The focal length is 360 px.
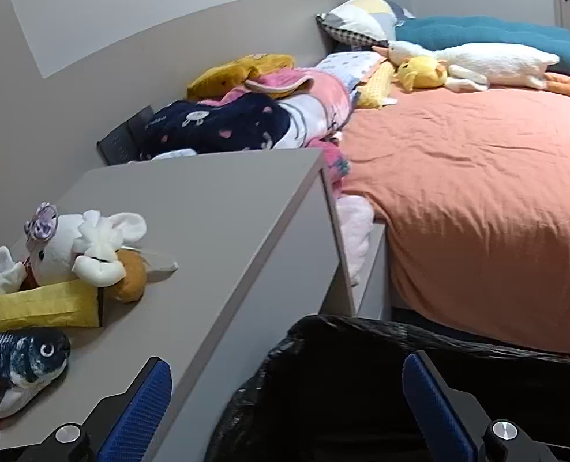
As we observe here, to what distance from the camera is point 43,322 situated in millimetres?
261

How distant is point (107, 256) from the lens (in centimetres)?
25.6

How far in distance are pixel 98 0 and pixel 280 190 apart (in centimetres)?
64.3

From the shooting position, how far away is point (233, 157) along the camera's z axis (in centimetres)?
45.2

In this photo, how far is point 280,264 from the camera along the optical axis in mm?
332

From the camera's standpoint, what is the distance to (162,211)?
391 mm

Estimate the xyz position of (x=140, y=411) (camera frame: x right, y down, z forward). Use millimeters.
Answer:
(-42, 51, 86)

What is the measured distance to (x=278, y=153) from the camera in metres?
0.426

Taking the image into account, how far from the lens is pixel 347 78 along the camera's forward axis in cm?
119.9

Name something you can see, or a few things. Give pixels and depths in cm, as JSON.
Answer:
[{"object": "black-lined bin", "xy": [402, 341], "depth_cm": 26.7}, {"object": "bed", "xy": [547, 203], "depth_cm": 63.7}, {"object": "long white plush goose", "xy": [489, 59], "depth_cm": 113.7}]

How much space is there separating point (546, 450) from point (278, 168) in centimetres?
36.8

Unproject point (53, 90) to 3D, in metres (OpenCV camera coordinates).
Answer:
(-0.433, -0.279, 0.528)

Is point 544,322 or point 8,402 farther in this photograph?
point 544,322

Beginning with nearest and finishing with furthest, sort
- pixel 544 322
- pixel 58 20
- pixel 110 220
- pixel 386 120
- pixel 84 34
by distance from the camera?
pixel 110 220
pixel 58 20
pixel 84 34
pixel 544 322
pixel 386 120

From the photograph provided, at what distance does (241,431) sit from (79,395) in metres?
0.133

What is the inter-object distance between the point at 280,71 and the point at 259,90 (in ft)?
0.453

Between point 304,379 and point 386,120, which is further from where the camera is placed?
point 386,120

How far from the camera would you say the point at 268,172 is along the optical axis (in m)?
0.394
